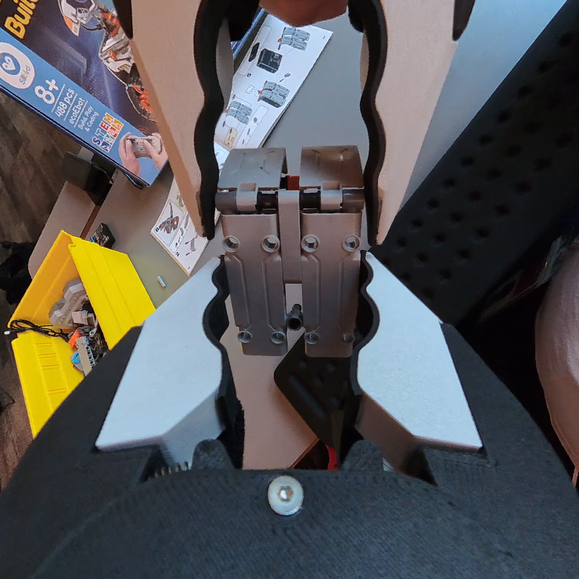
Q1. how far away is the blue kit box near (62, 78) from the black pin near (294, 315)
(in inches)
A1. 19

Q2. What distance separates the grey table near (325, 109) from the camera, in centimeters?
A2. 35

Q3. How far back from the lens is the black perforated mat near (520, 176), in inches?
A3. 9

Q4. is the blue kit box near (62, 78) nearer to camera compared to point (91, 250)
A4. Yes.

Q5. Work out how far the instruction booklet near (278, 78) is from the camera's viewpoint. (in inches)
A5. 16

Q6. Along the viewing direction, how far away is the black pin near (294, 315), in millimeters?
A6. 139

